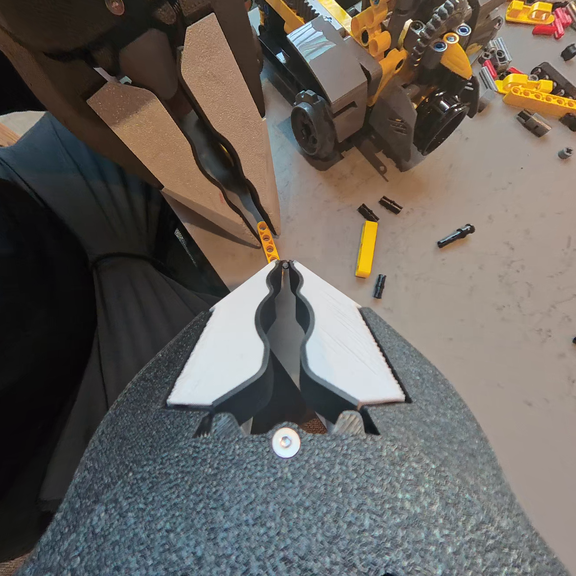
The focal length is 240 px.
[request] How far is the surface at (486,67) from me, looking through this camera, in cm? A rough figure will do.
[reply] 19 cm
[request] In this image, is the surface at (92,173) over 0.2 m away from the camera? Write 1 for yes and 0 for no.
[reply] 1
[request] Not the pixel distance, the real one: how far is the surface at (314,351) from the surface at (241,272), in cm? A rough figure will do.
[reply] 10 cm
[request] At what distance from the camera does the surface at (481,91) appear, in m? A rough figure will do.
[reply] 0.19 m
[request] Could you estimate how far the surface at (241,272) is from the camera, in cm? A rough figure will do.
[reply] 17 cm
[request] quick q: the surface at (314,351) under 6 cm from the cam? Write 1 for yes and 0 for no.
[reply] 0
